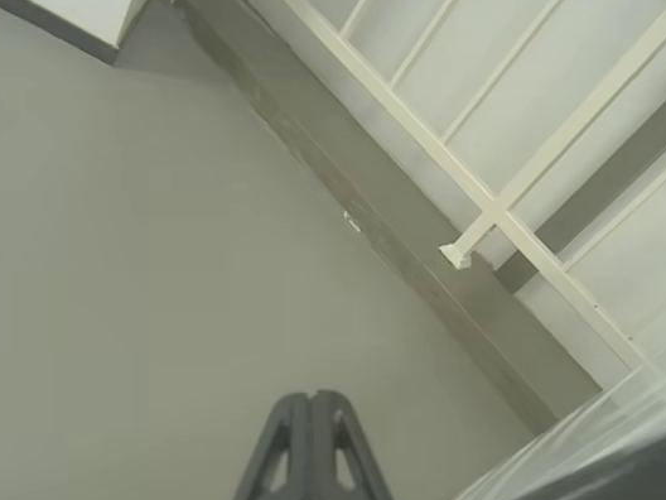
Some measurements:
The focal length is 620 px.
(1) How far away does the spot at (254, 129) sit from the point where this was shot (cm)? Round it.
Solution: ~153 cm
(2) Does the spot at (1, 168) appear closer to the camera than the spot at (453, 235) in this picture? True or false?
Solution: True
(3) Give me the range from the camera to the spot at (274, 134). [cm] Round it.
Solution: ~155 cm
